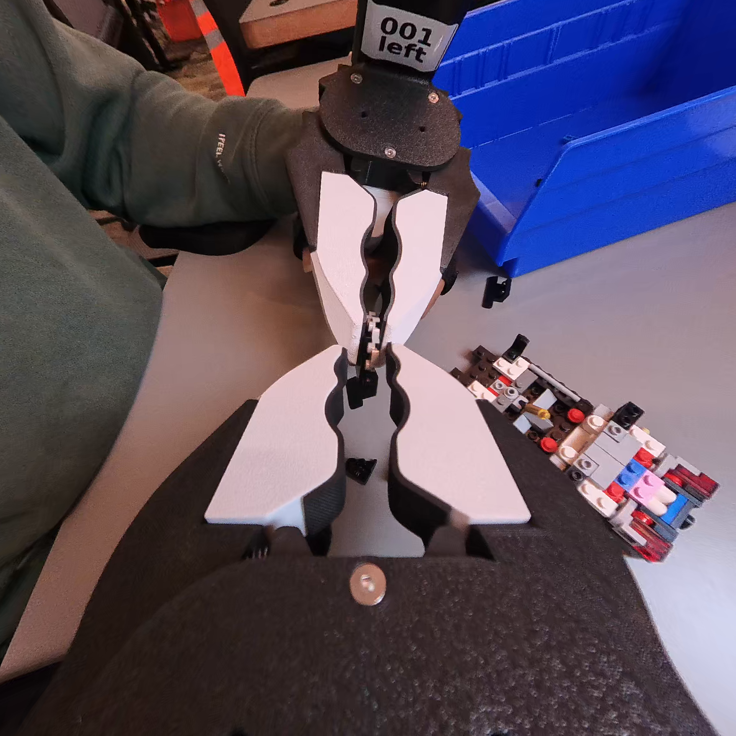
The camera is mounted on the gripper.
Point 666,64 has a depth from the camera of 31.5 centimeters.
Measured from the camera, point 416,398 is 9.6 centimeters away.
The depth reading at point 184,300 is 29.1 centimeters.
